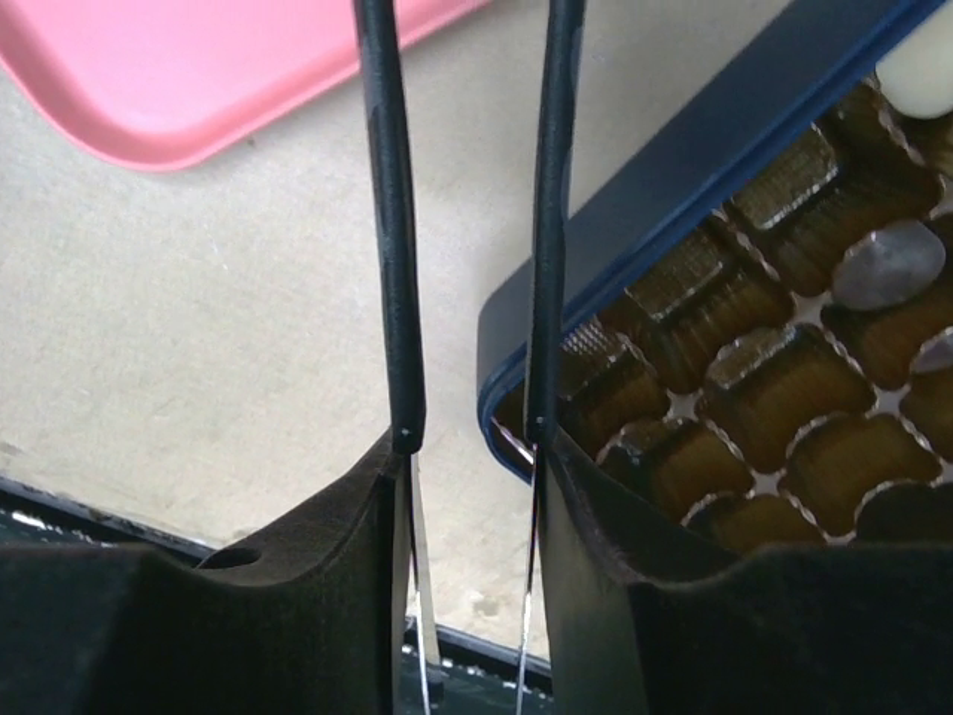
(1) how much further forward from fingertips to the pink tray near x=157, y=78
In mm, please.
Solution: 104mm more.
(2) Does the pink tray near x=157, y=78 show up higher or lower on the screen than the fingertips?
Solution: In the photo, the pink tray near x=157, y=78 appears higher than the fingertips.
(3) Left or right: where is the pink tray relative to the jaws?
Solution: From what I can see, left.
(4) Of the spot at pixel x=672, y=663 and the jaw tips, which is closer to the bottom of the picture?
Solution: The spot at pixel x=672, y=663 is nearer the bottom of the picture than the jaw tips.
